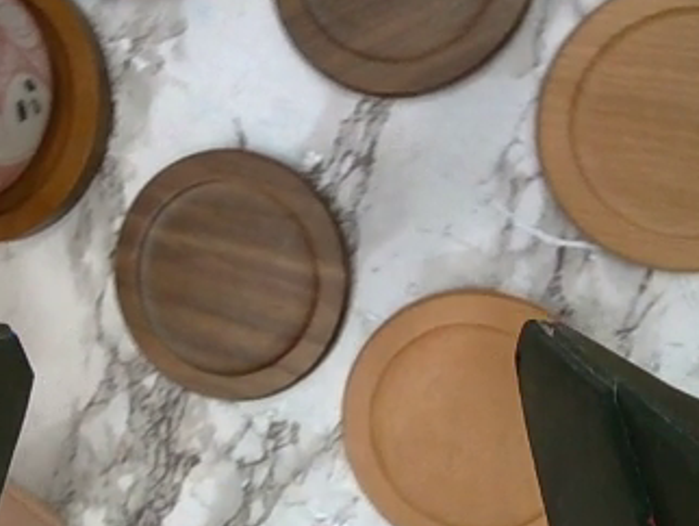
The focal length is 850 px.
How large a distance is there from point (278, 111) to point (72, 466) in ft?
0.528

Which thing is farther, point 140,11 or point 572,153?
point 140,11

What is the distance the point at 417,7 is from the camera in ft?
0.905

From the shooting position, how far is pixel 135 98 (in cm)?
31.1

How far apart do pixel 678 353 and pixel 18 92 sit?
0.232 m

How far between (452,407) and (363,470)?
0.127 feet

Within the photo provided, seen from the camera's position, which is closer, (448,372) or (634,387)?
(634,387)

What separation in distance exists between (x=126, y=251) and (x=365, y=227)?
0.089 meters

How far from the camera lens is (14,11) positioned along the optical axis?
0.291m

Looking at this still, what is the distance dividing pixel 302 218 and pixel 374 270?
30 mm

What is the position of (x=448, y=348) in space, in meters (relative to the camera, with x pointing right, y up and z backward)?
(0.032, -0.028, -0.284)

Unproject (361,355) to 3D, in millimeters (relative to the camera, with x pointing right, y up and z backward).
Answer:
(4, -31, -292)

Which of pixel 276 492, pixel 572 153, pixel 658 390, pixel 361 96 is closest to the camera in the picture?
pixel 658 390

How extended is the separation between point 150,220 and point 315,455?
103 millimetres

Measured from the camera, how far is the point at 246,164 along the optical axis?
0.296 meters

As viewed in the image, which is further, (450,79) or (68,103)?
(68,103)

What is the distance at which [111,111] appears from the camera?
313 millimetres

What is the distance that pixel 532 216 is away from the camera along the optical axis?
279 mm

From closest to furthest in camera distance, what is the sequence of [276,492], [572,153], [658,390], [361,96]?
1. [658,390]
2. [572,153]
3. [361,96]
4. [276,492]

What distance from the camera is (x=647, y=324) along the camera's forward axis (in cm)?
27.4

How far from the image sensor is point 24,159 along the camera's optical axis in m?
0.301

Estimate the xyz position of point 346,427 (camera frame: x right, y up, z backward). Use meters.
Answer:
(-0.001, -0.056, -0.296)

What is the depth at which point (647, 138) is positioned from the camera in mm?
263
